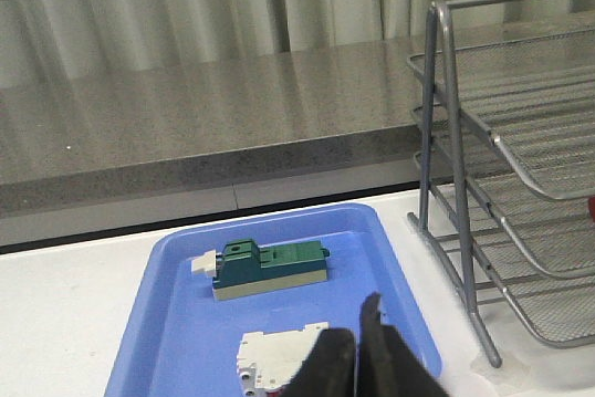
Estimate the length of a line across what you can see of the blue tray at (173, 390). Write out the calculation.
Real span ≈ 26.7 cm
Edges: (116, 361), (402, 275)
Span in pixels = √((402 - 116)² + (361 - 275)²) = 299 px
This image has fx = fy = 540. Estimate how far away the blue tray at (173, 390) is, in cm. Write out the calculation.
Distance from the camera = focal length × real span / span in pixels = 540 × 26.7 / 299 = 48.2 cm
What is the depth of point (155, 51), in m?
1.155
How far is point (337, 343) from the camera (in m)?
0.106
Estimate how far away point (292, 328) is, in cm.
52.0
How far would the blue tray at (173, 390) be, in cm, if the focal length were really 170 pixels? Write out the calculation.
Distance from the camera = focal length × real span / span in pixels = 170 × 26.7 / 299 = 15.2 cm
